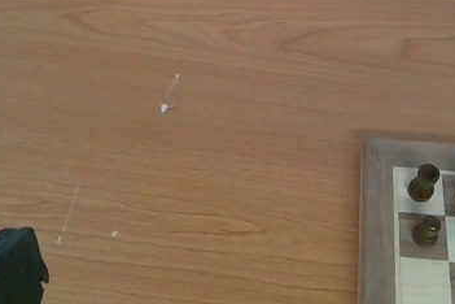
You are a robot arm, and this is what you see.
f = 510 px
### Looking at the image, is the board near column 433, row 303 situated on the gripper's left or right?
right

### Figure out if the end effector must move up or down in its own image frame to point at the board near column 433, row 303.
down

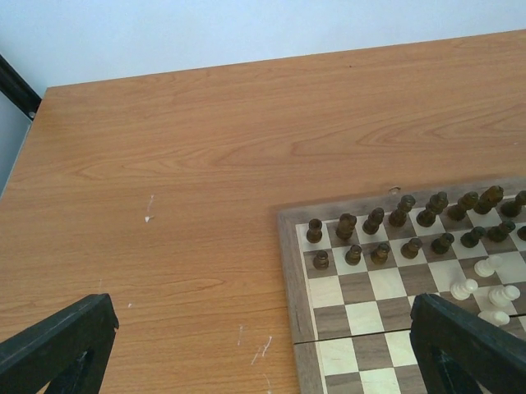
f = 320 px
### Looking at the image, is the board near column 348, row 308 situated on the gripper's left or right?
right

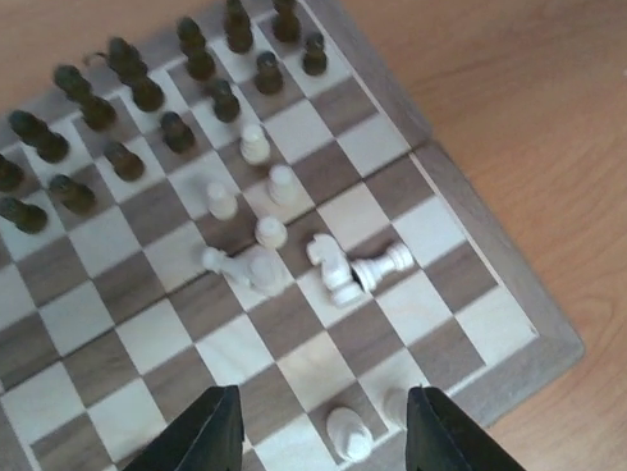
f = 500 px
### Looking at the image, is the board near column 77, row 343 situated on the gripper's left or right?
left

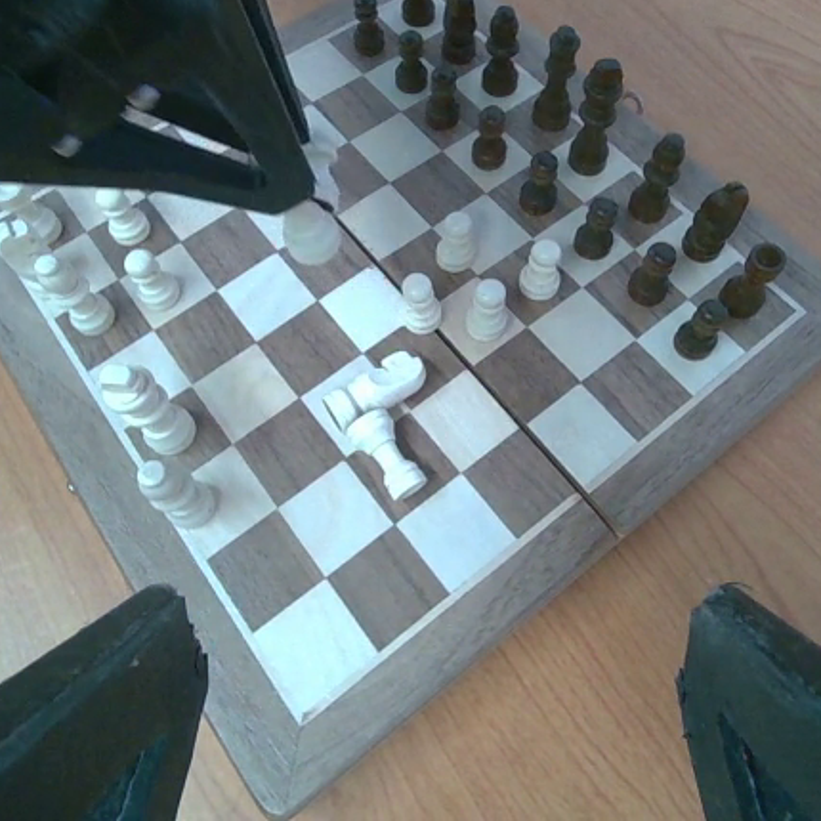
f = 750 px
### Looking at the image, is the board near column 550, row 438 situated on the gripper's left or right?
right

